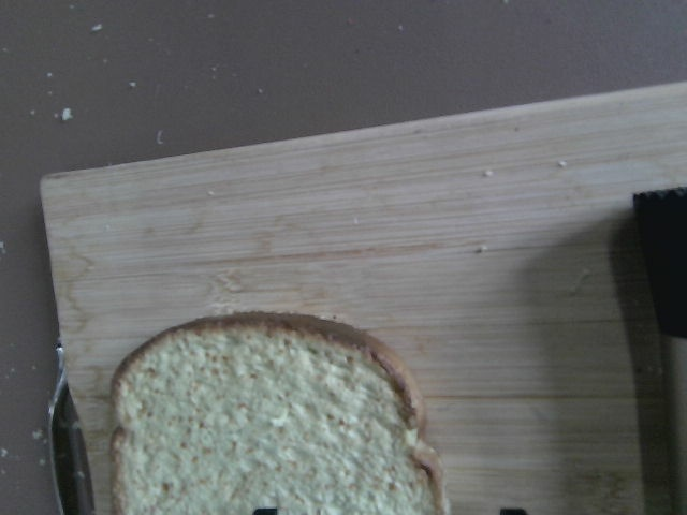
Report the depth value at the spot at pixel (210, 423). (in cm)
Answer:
15.7 centimeters
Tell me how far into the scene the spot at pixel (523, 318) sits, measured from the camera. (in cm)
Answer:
14.9 centimeters
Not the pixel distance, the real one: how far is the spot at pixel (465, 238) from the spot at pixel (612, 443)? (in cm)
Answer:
7.3 centimeters
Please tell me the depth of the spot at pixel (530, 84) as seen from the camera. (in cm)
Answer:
15.9 centimeters
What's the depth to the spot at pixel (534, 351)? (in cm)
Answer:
14.8 centimeters
